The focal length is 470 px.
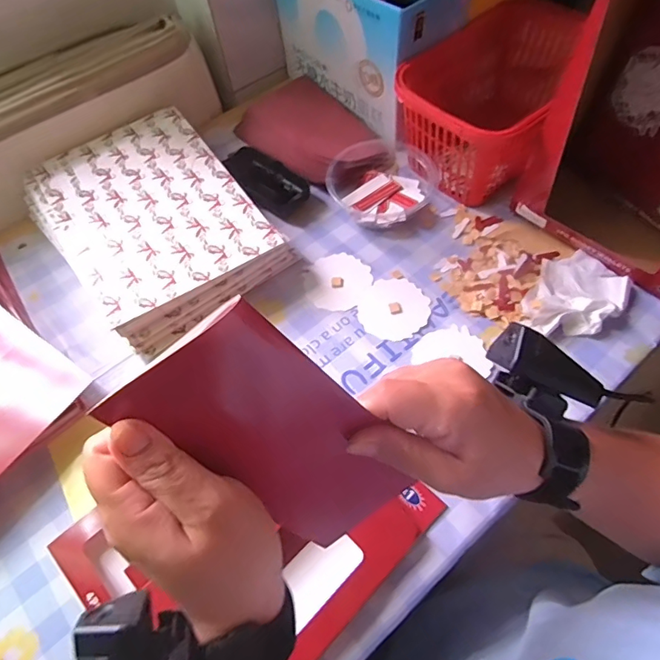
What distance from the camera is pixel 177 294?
1.424ft

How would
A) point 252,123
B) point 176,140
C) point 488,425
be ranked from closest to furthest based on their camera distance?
point 488,425, point 176,140, point 252,123

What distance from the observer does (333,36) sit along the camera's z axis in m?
0.543

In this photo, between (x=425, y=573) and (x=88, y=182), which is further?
(x=88, y=182)

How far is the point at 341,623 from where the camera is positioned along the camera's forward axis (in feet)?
1.085

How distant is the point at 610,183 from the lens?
49.3cm

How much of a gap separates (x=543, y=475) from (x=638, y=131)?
1.234ft

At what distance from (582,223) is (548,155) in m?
0.137

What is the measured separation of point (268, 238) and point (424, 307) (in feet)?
0.545

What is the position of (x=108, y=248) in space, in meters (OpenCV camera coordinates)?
(-0.214, -0.079, 0.465)

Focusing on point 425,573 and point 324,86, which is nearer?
point 425,573

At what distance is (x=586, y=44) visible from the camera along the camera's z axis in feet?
1.164

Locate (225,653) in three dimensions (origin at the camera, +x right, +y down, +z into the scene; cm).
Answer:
(-4.7, 14.6, 21.4)

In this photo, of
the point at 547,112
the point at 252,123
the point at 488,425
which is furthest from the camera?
the point at 252,123

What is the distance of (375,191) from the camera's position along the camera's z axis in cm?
52.6

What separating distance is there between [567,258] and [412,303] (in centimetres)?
16.9

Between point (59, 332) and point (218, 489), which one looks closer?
point (218, 489)

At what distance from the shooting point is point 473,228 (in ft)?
1.655

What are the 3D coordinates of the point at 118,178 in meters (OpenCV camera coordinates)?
(-0.227, -0.163, 0.517)

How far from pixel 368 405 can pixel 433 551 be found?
0.183m

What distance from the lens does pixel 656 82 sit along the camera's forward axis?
0.417 m

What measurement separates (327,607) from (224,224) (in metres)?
0.347

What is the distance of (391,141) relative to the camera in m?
0.573
